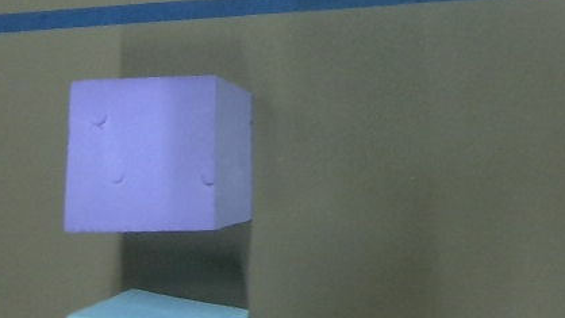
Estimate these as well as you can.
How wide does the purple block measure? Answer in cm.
~7.9cm.
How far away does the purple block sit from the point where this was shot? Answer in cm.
~24.5cm.
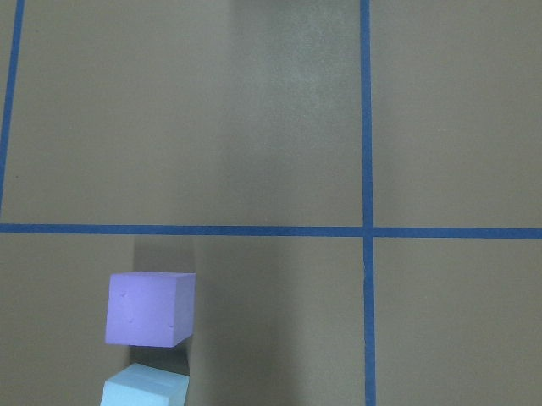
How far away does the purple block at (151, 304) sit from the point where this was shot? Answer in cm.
~34.0cm.
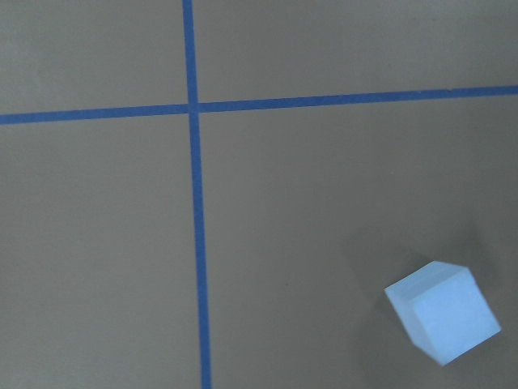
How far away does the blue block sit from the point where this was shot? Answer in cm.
~32.3cm.
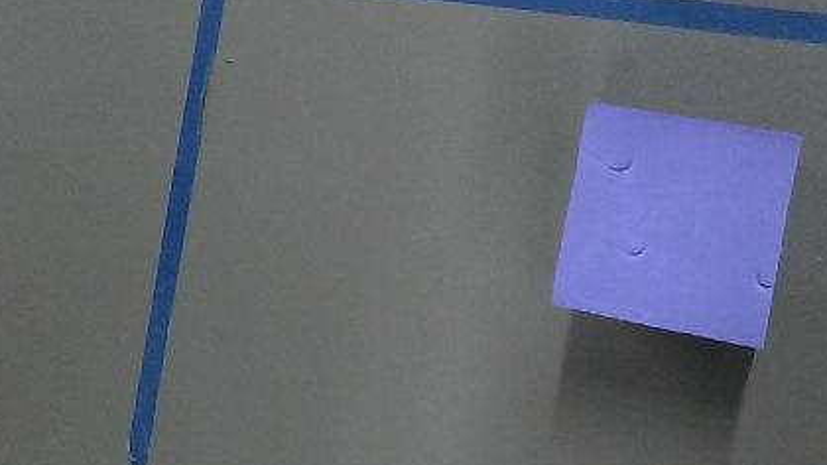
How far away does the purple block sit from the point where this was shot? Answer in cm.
~25.6cm.
